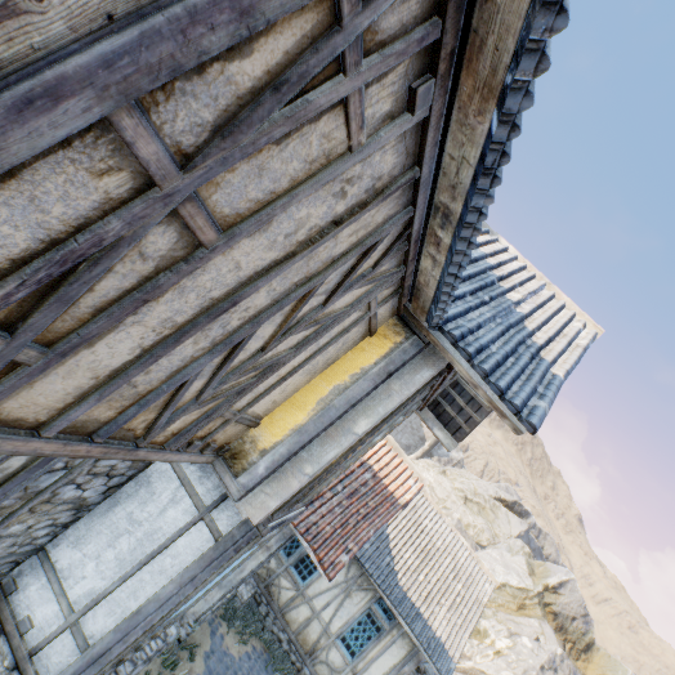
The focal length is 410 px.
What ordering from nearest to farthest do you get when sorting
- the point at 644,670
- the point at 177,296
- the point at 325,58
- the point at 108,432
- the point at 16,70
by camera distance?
the point at 16,70 → the point at 325,58 → the point at 177,296 → the point at 108,432 → the point at 644,670

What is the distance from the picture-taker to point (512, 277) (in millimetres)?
6944

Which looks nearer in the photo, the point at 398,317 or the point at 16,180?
the point at 16,180

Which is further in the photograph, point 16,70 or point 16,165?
point 16,165

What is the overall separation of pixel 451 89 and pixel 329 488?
9757mm

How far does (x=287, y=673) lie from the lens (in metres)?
12.5

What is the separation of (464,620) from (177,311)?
15.3m

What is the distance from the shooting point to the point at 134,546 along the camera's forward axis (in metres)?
5.39

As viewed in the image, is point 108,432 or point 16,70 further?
point 108,432

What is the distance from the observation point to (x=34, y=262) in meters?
1.52

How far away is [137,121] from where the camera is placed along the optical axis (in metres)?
1.31

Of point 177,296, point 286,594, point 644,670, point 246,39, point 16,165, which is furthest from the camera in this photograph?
point 644,670

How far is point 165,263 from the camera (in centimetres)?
194

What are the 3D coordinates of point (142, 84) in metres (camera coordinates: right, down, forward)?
(-0.58, -0.76, 1.22)

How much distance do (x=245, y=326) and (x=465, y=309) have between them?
134 inches

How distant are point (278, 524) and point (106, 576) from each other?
6.79 ft

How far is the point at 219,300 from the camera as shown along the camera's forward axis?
248 centimetres

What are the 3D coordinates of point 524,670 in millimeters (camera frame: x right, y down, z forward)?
(9837, 17255, 22049)

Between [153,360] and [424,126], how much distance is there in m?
2.09

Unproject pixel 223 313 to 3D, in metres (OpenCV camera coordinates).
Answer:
(-0.68, -0.15, 2.54)

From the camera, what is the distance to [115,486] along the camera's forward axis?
5.42 metres

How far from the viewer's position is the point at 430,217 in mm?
3092

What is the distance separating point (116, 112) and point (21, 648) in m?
6.41
